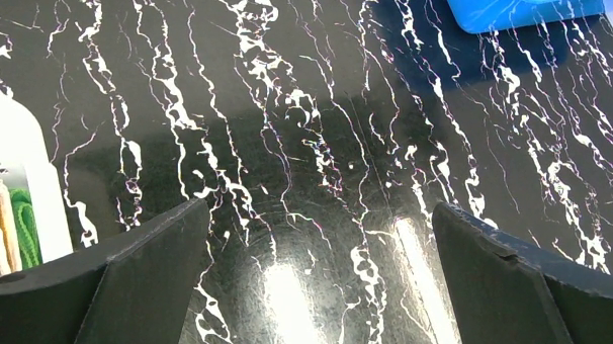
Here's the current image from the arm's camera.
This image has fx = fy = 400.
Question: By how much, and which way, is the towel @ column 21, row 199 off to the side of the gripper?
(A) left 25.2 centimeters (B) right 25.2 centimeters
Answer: (A) left 25.2 centimeters

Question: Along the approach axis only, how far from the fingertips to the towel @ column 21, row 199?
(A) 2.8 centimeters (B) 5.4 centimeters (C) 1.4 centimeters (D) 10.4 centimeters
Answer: (D) 10.4 centimeters

